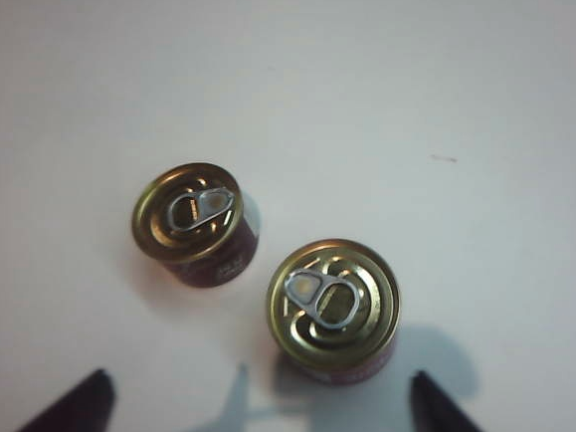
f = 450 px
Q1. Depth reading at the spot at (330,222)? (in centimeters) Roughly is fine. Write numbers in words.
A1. Twenty-five centimetres

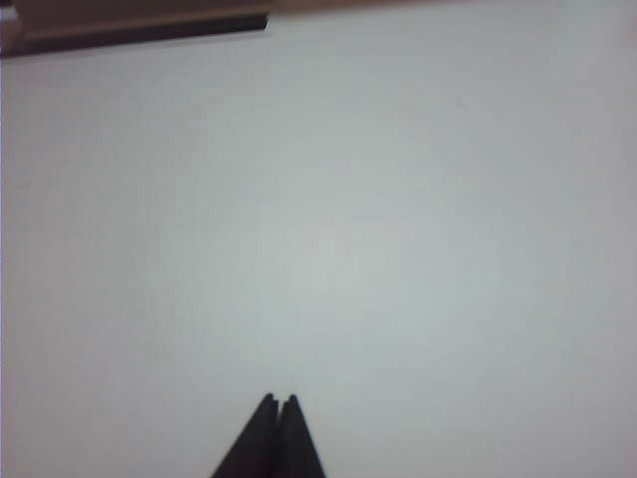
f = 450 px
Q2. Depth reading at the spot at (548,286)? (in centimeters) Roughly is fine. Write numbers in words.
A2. Twenty-eight centimetres

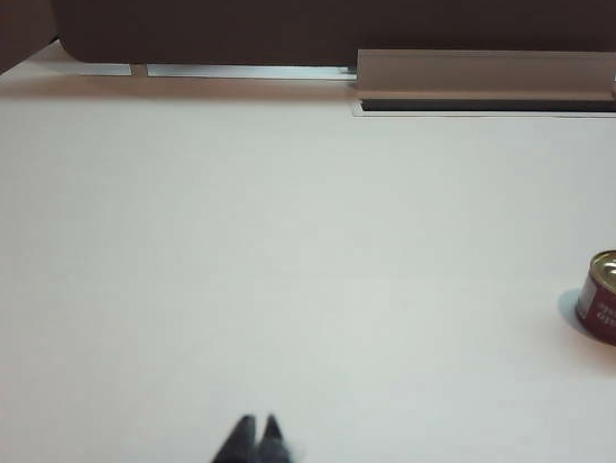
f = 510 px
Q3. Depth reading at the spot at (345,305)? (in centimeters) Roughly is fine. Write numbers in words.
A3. Thirty-six centimetres

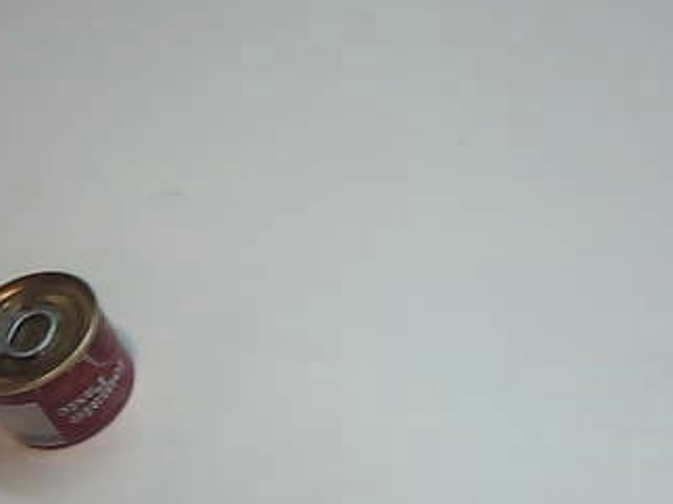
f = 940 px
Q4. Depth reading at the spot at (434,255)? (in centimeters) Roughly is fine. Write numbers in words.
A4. Thirty-seven centimetres

